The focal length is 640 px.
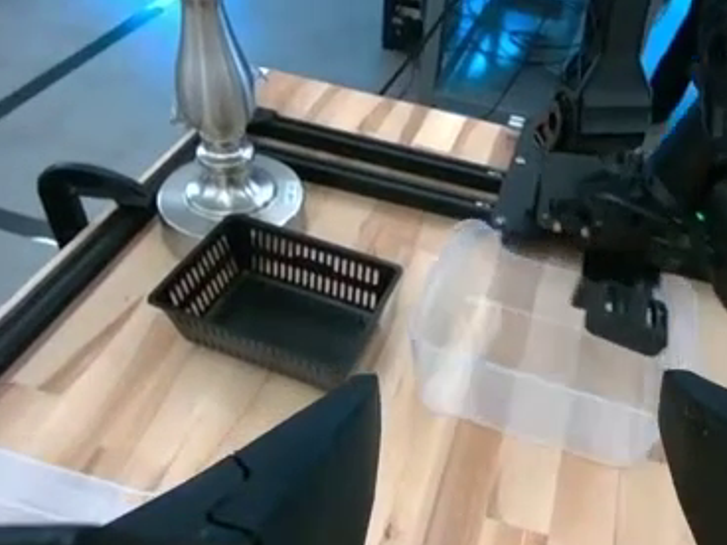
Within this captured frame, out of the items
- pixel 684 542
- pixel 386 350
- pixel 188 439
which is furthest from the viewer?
pixel 386 350

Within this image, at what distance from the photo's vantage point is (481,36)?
262.7cm

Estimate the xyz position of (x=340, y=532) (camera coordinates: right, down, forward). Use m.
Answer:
(-0.003, 0.034, 0.083)

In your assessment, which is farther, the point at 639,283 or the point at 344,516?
the point at 639,283

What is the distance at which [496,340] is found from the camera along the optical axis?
0.529 meters

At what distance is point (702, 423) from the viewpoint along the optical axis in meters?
0.083

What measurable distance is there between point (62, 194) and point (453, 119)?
42.2 centimetres

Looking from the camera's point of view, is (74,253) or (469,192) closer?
(74,253)

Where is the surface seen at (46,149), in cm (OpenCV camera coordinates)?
(-99.5, -39.1, 221.4)

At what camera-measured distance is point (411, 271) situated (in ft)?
1.928

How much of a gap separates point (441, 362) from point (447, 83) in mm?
2085

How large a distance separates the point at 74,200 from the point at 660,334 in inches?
20.34

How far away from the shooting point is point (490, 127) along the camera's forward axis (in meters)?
0.763

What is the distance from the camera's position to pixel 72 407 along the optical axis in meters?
0.482

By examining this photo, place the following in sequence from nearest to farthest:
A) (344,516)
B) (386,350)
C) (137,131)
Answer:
(344,516), (386,350), (137,131)

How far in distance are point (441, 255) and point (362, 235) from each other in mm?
82

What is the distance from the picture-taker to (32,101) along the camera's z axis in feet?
7.923

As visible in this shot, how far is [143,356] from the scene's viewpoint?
0.516 m

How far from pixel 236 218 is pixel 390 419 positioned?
0.695 feet

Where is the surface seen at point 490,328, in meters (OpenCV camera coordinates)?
(0.110, 0.048, 0.538)

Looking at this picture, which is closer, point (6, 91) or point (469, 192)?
point (469, 192)

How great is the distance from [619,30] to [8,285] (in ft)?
5.659

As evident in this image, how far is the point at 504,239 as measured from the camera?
61.5 centimetres
